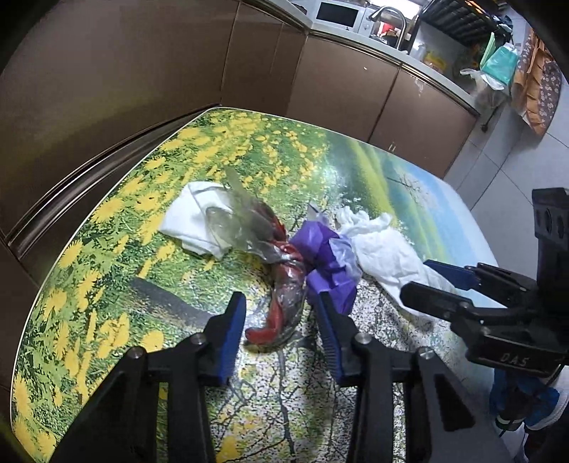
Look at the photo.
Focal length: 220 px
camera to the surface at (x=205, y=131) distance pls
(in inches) ~11.0 inches
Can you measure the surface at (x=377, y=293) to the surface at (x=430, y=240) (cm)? ~13.6 centimetres
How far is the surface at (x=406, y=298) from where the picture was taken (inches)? ~5.1 inches
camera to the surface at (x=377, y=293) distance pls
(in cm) ~15.9 centimetres
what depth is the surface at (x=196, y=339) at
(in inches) ~3.0 inches
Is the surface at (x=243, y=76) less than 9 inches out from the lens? no
